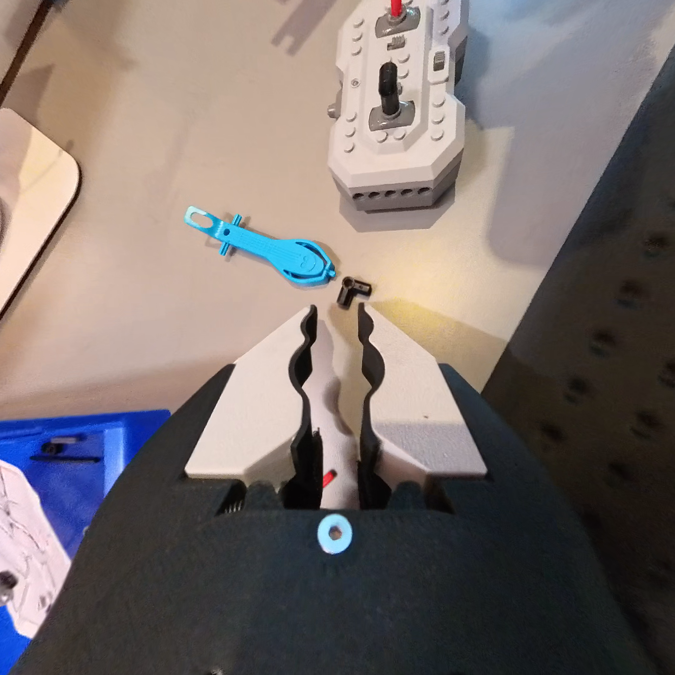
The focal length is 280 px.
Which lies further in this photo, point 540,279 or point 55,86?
point 55,86

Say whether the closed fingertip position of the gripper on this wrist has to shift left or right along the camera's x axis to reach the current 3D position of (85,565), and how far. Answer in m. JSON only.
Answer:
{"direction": "left", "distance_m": 0.043}

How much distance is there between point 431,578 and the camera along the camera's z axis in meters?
0.044

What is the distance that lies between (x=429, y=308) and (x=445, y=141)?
0.246 feet

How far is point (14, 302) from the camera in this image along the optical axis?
24.0 cm

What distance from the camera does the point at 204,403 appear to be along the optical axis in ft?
0.262

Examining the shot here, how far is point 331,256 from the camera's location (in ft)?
0.553

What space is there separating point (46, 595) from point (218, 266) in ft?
0.727

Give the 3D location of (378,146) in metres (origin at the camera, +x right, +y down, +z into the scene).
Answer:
(0.019, -0.088, 0.130)

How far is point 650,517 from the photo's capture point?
10.2cm

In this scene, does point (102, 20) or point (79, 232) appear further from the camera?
point (102, 20)

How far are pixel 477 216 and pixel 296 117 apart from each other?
0.444 ft

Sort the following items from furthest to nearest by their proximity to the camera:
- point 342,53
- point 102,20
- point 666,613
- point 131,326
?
point 102,20 → point 131,326 → point 342,53 → point 666,613

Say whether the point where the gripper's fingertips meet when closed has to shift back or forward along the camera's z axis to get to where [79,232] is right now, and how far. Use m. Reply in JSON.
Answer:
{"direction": "forward", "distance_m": 0.077}

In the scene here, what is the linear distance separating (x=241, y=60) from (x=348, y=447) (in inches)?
10.87

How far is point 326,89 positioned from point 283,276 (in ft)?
0.414

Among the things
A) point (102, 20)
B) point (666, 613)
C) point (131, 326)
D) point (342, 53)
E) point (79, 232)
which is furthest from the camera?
point (102, 20)

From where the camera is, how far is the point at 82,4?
0.870 feet

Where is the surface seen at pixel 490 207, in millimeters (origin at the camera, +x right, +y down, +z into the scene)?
(80, -68, 148)

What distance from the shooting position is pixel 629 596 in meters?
0.100

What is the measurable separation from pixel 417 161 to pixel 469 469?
12.5 cm

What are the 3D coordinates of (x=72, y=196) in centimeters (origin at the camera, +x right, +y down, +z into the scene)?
(-21.7, -11.6, 23.2)

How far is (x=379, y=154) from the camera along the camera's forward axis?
0.435ft

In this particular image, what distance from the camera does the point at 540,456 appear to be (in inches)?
4.46

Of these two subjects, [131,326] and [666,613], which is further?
[131,326]

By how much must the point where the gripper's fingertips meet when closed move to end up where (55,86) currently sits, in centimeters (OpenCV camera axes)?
(-26.1, -21.6, 11.0)

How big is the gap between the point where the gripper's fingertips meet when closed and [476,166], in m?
0.107
